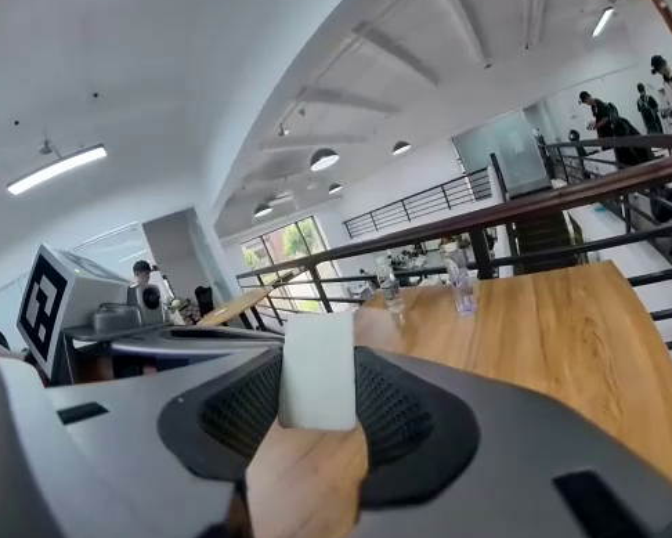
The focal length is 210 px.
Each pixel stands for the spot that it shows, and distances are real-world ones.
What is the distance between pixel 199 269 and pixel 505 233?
208.59 inches

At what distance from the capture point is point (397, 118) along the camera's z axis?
4445 mm

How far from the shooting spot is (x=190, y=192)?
2517mm

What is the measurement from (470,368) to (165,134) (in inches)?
151.70

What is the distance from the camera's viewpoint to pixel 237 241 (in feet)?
17.001

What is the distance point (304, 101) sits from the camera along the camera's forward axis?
2.809 m

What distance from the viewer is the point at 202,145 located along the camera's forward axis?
2219 millimetres

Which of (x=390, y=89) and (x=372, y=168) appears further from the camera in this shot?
(x=372, y=168)

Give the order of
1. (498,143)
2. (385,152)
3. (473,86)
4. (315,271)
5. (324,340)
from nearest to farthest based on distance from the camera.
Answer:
(324,340) < (315,271) < (473,86) < (498,143) < (385,152)

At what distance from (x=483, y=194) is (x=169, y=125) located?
6.152 metres

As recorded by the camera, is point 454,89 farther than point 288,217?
No

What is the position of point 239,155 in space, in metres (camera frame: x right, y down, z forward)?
(-0.860, -1.013, 1.601)

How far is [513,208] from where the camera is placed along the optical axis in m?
0.625

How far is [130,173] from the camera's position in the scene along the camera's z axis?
1959mm

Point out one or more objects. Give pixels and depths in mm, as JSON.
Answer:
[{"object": "block", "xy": [318, 369], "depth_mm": 94}]

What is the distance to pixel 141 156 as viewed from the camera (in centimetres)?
203.3

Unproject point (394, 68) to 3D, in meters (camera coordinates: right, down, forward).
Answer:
(1.130, -3.537, 2.734)

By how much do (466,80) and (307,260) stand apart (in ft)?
17.411
